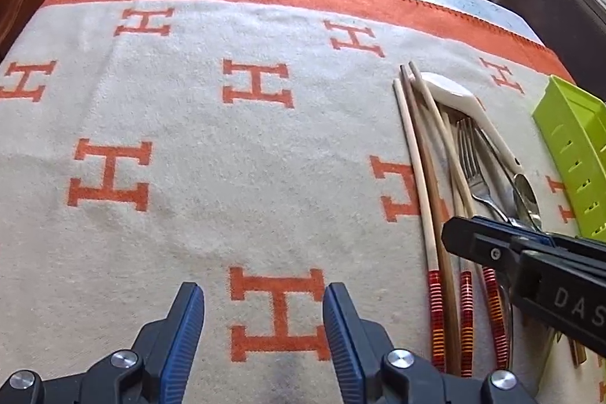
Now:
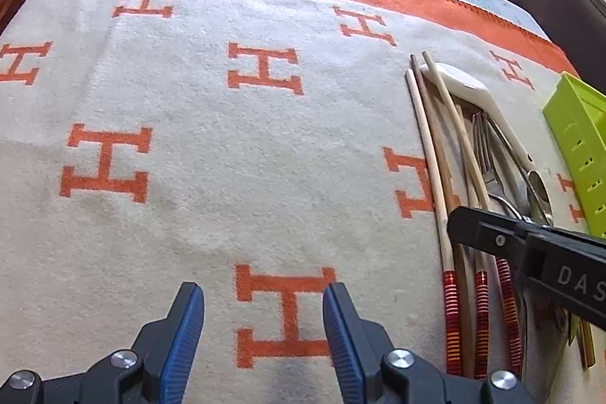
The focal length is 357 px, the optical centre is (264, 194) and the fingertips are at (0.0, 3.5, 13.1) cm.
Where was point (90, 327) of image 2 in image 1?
[96, 324]
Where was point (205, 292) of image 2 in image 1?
[204, 291]
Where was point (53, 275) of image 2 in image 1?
[62, 277]
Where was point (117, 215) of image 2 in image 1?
[121, 222]
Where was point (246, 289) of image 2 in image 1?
[239, 289]
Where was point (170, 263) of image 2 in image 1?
[169, 266]
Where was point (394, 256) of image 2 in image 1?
[378, 257]
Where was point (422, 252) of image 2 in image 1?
[406, 253]
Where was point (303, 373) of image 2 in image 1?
[291, 366]
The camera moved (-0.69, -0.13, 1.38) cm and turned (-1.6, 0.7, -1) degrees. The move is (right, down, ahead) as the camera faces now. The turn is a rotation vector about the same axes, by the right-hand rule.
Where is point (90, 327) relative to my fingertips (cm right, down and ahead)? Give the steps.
Match in image 1: (96, 324)
Lens distortion: large, but it has little effect on this depth
With the camera's turn undone = (96, 324) rotated by (1.6, -0.7, 1) degrees = (90, 311)
Shift in y = 311 - 327 = -16 px
Pixels from centre = 311 - 194 = 117 px
Depth = (focal length * move down - pixels from centre * move ahead) / shift = (357 * (-0.13) - 117 * 1.38) / (-16) = (-46.41 - 161.46) / (-16) = -207.87 / (-16) = 13.0 cm
Right of the camera ≈ -7.4 cm
Down from the camera ≈ 5.5 cm
Offset = (right, down, depth) - fingertips = (-7.4, 5.5, 13.0) - (0.0, 3.5, 13.1) = (-7.4, 2.0, -0.1) cm
Between the fingers? no
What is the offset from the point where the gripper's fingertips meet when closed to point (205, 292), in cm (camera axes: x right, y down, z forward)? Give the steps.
Match in image 1: (204, 291)
Lens distortion: too large to triangulate
Depth ≈ 14.5 cm
Right of the camera ≈ -2.5 cm
Down from the camera ≈ 4.1 cm
Offset = (right, down, depth) - fingertips = (-2.5, 4.1, 14.5) - (0.0, 3.5, 13.1) = (-2.5, 0.6, 1.4) cm
Between the fingers? maybe
